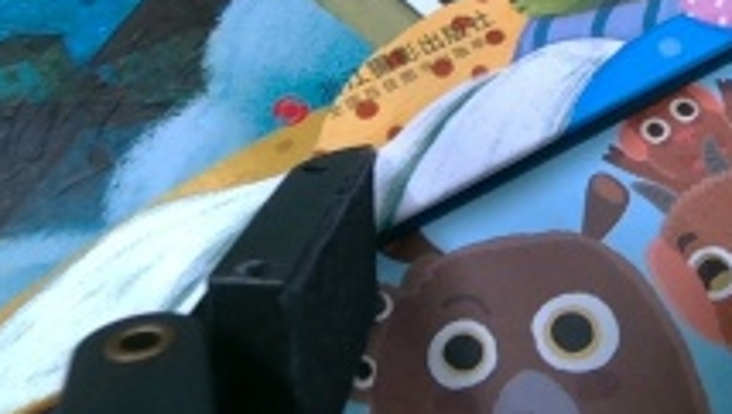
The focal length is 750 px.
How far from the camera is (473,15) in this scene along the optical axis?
11.3 centimetres

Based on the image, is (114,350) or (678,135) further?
(678,135)

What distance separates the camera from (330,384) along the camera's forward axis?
0.253 feet

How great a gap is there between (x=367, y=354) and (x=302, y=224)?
0.035 m

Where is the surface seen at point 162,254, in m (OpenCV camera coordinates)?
(-0.024, 0.006, 0.097)

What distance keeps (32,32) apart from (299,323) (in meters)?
0.076

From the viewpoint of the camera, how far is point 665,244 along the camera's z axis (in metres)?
0.107

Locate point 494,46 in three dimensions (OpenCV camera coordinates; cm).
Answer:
(1.9, -2.4, 10.8)

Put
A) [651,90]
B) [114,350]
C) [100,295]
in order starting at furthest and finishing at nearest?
[651,90], [100,295], [114,350]

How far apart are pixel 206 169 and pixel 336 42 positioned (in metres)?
0.027

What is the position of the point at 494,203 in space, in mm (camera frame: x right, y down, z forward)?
(20, -1, 114)

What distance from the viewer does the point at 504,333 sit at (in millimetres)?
105

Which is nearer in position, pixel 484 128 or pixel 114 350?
pixel 114 350

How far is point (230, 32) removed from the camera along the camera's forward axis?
11.5 cm

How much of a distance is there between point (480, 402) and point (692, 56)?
66 millimetres

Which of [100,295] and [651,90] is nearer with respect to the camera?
[100,295]

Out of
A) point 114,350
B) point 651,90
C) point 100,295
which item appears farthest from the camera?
point 651,90

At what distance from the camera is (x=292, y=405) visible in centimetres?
6.9

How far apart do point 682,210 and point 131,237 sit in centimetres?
7.8

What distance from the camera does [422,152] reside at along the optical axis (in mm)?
106

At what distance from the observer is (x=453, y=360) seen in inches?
4.09

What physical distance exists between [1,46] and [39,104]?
0.014m

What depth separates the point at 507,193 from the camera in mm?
115
